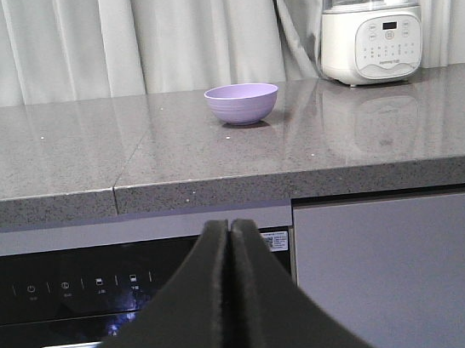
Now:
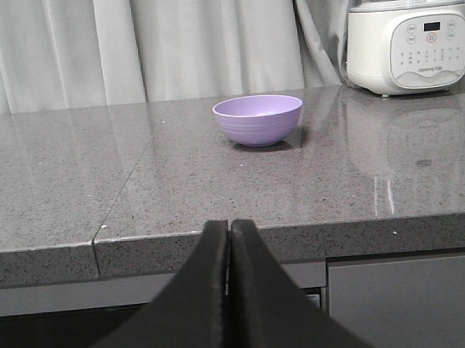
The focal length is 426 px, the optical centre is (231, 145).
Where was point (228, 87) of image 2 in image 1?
[218, 80]
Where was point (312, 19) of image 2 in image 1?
[291, 20]
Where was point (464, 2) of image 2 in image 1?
[418, 4]
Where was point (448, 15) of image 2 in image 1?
[403, 16]
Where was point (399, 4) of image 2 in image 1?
[363, 7]
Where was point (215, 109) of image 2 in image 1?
[206, 94]
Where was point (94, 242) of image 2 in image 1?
[115, 188]
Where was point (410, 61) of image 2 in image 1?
[371, 55]
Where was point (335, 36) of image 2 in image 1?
[312, 35]
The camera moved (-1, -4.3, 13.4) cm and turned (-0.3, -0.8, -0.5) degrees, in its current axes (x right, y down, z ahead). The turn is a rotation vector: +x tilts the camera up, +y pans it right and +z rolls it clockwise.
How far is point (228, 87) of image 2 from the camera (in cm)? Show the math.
Match in image 1: (218, 80)
Lens distortion: small
Without the rotation = (218, 80) rotated by (0.3, 0.8, 0.5) degrees = (225, 78)
Disparity in y = 78 - 87 = -9 px, too small to triangulate
Depth: about 103.4 cm
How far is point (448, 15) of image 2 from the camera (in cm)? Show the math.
Match in image 1: (403, 16)
Lens distortion: small
Without the rotation = (403, 16) rotated by (0.3, 0.8, 0.5) degrees = (411, 14)
Disparity in x = 411 - 448 = -37 px
Pixels from centre = 411 - 231 = 180 px
Depth = (focal length * move right - pixels from centre * move ahead) / disparity = (426 * (-1) - 180 * 13.4) / (-37) = (-426 - 2412) / (-37) = -2838 / (-37) = 76.7 cm
